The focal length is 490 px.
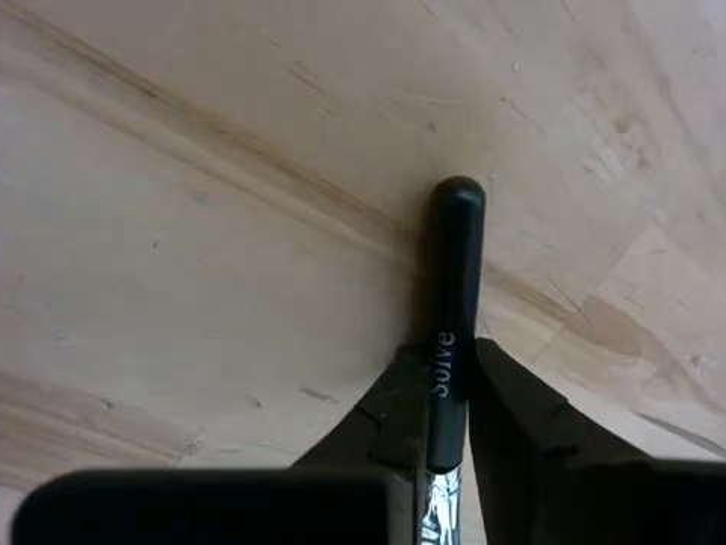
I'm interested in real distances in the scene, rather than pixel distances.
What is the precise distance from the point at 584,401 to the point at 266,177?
106 mm

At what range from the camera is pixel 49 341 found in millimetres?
90

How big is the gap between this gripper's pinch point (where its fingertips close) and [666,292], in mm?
64

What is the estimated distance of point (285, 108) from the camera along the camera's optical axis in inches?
3.18

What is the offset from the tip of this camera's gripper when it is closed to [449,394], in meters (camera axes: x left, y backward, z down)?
(-0.001, 0.008, 0.005)

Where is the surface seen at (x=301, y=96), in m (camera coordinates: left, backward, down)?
(0.010, -0.081, -0.029)

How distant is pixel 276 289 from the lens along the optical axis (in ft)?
0.313

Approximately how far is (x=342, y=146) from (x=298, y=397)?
0.055 meters

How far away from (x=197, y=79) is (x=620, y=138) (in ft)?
0.267

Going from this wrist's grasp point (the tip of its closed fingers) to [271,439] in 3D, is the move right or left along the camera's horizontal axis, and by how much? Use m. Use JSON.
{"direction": "left", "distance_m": 0.038}

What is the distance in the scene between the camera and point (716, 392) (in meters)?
0.148

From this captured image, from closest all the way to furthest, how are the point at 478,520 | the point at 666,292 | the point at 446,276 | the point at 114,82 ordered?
the point at 114,82 < the point at 446,276 < the point at 666,292 < the point at 478,520

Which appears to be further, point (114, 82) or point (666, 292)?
point (666, 292)

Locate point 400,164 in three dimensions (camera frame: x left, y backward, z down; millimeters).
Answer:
(-7, -90, -20)

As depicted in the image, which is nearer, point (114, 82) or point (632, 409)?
point (114, 82)

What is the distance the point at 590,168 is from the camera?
0.099m

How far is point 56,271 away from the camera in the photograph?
0.085 m

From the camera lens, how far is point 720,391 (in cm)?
14.8

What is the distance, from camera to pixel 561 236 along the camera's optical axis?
106 millimetres

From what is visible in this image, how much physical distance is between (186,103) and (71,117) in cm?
1.6

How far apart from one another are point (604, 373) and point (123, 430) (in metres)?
0.118

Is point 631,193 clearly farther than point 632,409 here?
No

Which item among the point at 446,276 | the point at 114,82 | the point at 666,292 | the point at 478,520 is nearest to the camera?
the point at 114,82

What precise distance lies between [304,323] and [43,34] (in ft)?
0.202

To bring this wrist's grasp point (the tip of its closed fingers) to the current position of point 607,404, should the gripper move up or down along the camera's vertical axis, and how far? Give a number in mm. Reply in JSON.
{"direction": "down", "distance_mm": 18}

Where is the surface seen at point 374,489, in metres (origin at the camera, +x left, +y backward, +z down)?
(-0.001, -0.035, 0.016)

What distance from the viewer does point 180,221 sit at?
0.085 metres
